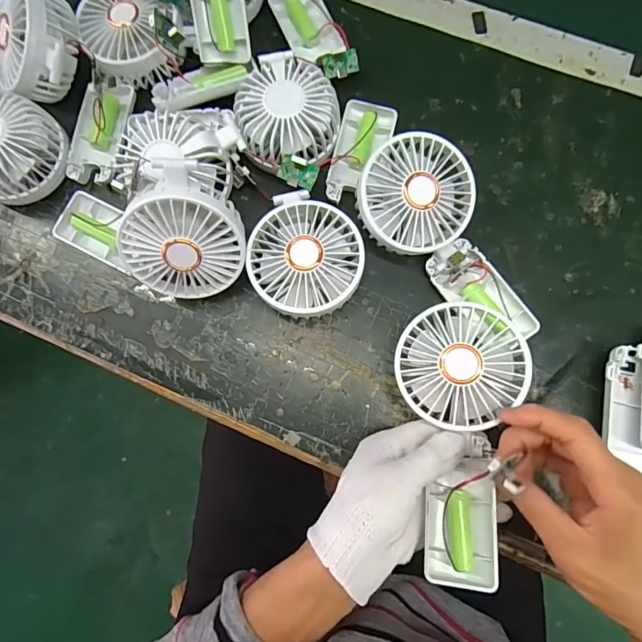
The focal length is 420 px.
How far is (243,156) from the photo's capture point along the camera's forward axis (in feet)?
1.178

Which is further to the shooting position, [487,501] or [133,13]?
[133,13]

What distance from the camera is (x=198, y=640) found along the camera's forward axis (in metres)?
0.260

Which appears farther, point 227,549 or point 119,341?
point 227,549

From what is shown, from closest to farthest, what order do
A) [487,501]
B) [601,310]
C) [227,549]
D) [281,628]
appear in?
[281,628]
[487,501]
[601,310]
[227,549]

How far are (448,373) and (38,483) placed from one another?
121.9cm

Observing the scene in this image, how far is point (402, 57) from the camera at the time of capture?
1.288 ft

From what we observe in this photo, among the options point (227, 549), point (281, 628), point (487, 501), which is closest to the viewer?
point (281, 628)

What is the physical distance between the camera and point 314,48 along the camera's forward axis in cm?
39.6

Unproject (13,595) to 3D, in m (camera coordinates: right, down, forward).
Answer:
(-0.761, 0.679, 1.046)

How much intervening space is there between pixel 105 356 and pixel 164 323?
5.4 cm

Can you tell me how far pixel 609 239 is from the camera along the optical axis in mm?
353

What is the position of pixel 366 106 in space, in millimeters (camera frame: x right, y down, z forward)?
(40, -187, 368)

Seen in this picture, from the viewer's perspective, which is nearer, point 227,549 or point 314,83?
point 314,83

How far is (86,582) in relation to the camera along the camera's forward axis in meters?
1.032

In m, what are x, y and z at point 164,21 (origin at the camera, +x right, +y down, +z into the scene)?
(-0.127, -0.243, 0.343)

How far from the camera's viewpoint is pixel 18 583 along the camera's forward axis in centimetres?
104.6

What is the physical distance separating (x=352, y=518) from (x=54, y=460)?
1.131 meters

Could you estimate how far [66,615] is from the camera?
1.015m

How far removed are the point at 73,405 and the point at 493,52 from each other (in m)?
1.150

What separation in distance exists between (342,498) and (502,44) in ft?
1.376

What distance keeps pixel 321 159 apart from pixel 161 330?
19.6 centimetres

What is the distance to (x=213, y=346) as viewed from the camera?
345 millimetres
